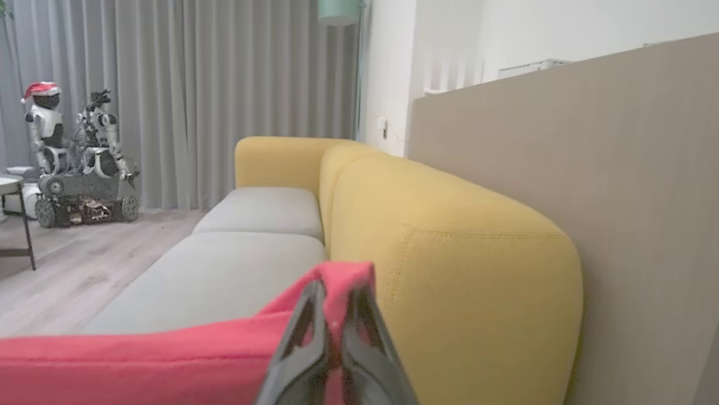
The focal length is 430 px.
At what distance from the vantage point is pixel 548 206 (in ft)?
2.507

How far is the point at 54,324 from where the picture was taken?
1511mm

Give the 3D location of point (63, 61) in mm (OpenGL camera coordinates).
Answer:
(-2397, 1150, -3434)

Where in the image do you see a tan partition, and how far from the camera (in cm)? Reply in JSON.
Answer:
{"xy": [685, 260], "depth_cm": 47.9}

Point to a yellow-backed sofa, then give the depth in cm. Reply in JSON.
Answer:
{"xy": [452, 328], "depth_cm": 56.4}

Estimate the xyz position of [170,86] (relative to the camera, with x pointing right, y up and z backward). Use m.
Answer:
(-1.559, 0.946, -3.552)

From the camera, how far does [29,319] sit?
152.7 centimetres

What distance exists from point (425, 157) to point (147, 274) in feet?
3.324

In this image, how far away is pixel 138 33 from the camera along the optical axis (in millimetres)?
3464

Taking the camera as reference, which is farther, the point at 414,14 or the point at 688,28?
the point at 414,14

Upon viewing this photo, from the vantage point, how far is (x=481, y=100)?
1.105 metres

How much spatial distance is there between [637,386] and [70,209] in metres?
3.441

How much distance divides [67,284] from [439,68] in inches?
76.21

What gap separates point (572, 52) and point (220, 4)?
308.7 centimetres

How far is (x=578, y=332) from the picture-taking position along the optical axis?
0.592 m

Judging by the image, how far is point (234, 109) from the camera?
3.639 metres

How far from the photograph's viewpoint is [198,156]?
365.8cm

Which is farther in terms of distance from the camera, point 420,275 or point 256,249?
point 256,249

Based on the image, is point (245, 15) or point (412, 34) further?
point (245, 15)
